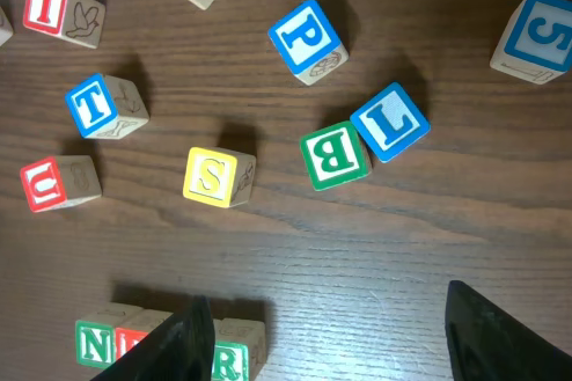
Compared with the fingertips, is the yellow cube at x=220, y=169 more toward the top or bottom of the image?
top

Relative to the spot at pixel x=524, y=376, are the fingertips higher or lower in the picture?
higher

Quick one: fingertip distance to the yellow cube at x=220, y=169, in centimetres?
13.6

